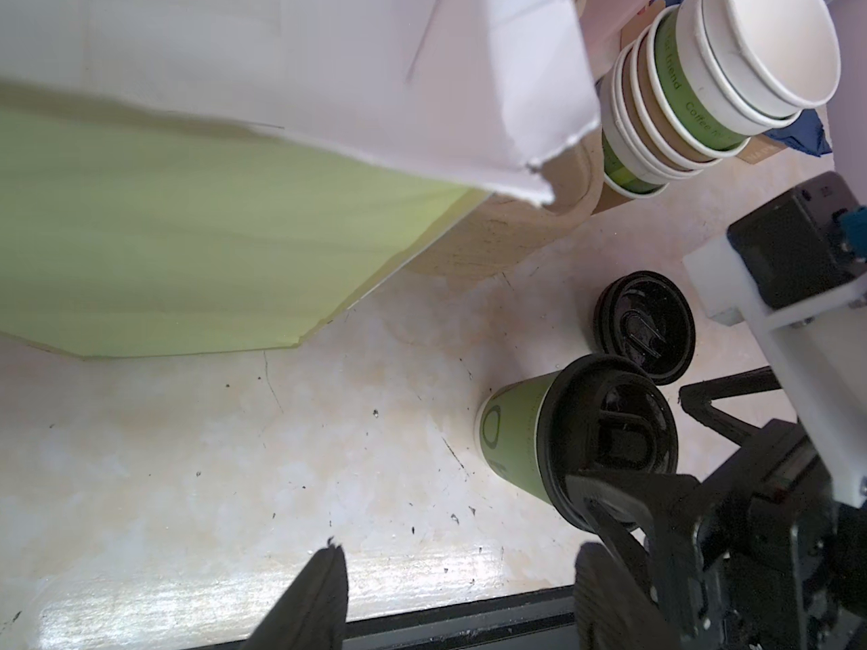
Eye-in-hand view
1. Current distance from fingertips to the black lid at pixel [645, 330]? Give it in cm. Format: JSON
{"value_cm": 34.7}
